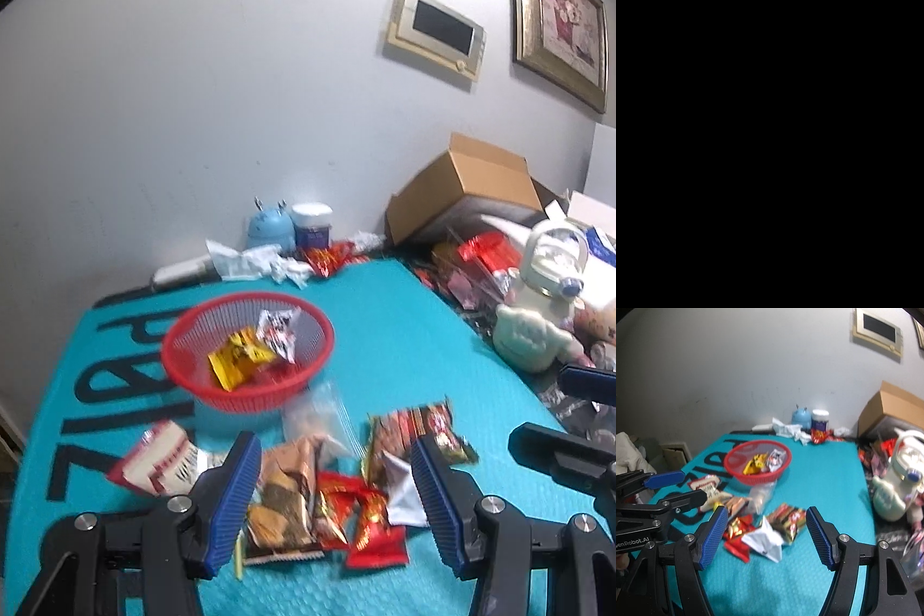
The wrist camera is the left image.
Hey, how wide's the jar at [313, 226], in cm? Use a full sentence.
The physical width of the jar at [313, 226] comes out to 6.7 centimetres.
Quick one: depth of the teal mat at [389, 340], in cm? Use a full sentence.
The teal mat at [389, 340] has a depth from the camera of 42.1 centimetres.
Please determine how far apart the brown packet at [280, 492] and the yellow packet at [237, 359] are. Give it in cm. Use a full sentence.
The estimated distance from the yellow packet at [237, 359] to the brown packet at [280, 492] is 15.8 centimetres.
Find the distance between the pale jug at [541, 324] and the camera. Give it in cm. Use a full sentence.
The range from the camera to the pale jug at [541, 324] is 32.7 centimetres.
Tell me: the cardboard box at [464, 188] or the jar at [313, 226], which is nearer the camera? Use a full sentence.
When the cardboard box at [464, 188] and the jar at [313, 226] are compared by distance to the camera, the closer is the cardboard box.
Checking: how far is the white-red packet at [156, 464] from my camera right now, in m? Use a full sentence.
From where the picture was taken, the white-red packet at [156, 464] is about 0.210 metres away.
